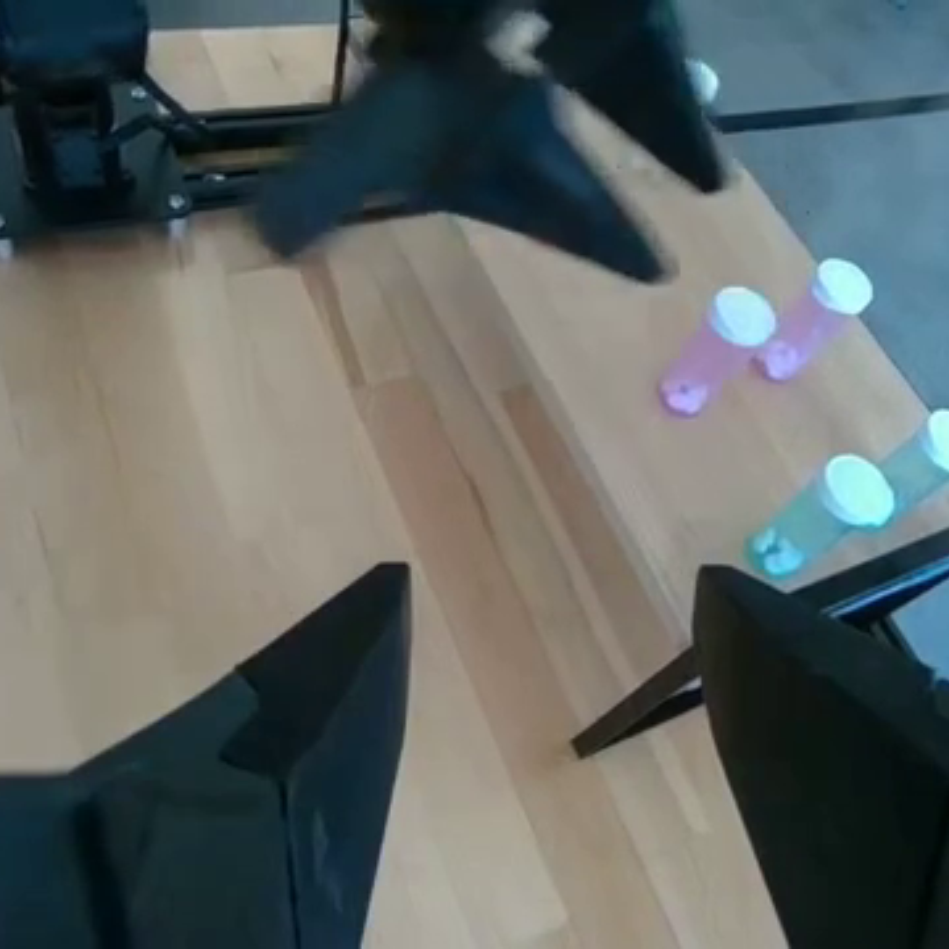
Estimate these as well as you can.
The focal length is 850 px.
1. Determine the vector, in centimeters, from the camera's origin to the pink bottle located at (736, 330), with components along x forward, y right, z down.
(34.8, 11.0, -5.5)
